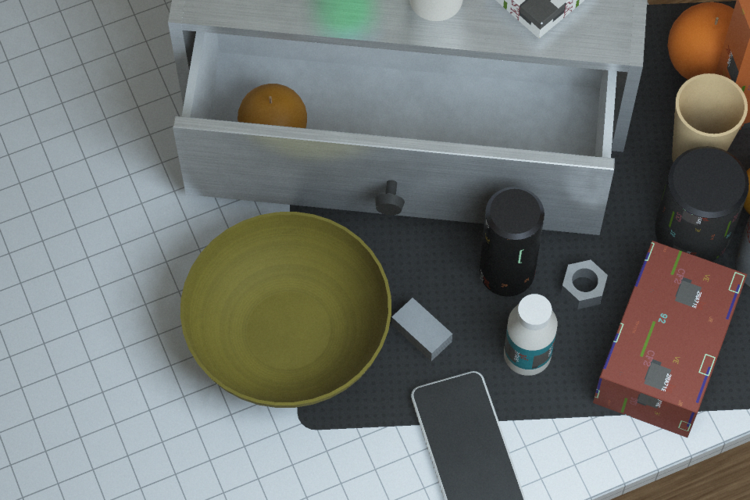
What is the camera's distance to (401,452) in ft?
6.151

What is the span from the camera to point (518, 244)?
6.003 ft

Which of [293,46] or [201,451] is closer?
[201,451]

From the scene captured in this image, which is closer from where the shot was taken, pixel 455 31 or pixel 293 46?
pixel 455 31

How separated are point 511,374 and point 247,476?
26.4 cm

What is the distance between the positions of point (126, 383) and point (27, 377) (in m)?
0.093

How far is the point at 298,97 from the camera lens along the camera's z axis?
1.960 meters

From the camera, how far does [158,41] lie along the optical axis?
2061 mm

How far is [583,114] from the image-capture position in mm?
2006

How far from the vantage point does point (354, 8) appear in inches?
74.12

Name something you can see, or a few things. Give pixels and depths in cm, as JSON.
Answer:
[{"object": "box", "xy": [669, 338], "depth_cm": 184.9}, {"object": "cup", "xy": [708, 113], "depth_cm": 197.1}]

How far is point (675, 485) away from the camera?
105.94 inches

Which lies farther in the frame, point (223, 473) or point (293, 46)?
point (293, 46)

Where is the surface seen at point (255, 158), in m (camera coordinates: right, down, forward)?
(-0.110, -0.084, 1.886)

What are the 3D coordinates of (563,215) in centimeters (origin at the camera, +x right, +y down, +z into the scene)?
(17.8, -3.3, 192.1)

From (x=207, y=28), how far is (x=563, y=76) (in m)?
0.364

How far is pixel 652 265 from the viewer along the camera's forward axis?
188.0 centimetres

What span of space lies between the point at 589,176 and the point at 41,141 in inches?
21.73
